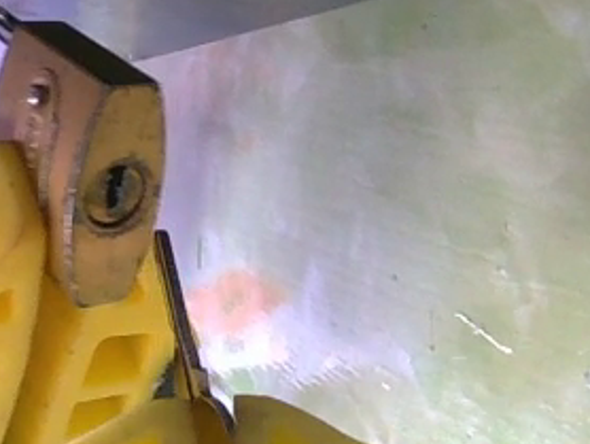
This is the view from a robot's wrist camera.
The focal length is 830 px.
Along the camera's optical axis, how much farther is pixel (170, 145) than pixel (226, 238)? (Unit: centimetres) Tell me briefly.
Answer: Approximately 5.0cm.
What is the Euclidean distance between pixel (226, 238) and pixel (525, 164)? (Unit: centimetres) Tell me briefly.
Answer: Roughly 15.5cm.
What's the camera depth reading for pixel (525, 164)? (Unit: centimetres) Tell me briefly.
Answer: Around 15.2cm.
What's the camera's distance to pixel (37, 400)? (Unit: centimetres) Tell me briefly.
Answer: Around 12.1cm.
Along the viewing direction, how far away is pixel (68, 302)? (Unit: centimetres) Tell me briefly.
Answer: Maybe 11.1cm.
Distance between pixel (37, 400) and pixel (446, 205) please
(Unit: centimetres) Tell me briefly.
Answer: Around 9.2cm, point to point.
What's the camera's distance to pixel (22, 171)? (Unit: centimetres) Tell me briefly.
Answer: Roughly 10.3cm from the viewpoint.
